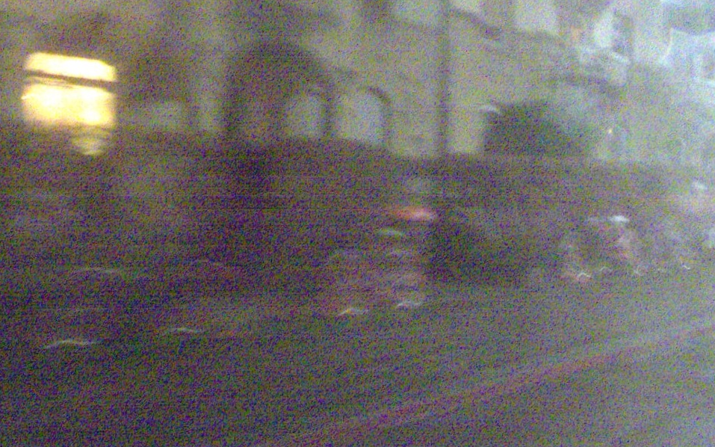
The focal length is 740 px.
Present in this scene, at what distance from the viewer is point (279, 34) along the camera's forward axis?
41.0 ft

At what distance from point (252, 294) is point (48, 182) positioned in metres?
2.39

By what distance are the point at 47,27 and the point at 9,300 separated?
509 cm

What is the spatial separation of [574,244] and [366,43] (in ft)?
24.3

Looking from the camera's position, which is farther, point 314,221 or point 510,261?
point 510,261

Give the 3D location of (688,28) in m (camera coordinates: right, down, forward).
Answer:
(12.28, -7.03, 28.42)

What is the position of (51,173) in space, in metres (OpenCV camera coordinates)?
(-2.62, -0.41, 6.15)

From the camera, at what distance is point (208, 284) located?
730 centimetres

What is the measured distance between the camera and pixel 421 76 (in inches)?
724

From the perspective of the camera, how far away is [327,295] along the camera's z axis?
27.1 ft

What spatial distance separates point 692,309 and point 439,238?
158 inches

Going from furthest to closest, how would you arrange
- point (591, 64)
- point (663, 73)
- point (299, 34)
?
point (663, 73), point (591, 64), point (299, 34)

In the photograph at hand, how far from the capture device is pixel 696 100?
2689 cm

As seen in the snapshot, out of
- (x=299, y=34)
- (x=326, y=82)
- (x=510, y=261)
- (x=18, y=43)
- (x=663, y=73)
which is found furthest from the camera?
(x=663, y=73)

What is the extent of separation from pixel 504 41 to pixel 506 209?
11.1m

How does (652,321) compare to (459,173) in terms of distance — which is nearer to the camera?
(652,321)

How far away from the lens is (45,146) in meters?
6.16

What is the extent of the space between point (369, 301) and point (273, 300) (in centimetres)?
144

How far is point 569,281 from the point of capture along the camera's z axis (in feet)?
38.7

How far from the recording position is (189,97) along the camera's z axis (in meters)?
11.7

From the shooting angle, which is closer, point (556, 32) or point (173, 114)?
point (173, 114)

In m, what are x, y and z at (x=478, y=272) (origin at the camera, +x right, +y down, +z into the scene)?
(1.84, 0.72, 11.63)

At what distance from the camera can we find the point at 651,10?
2711cm
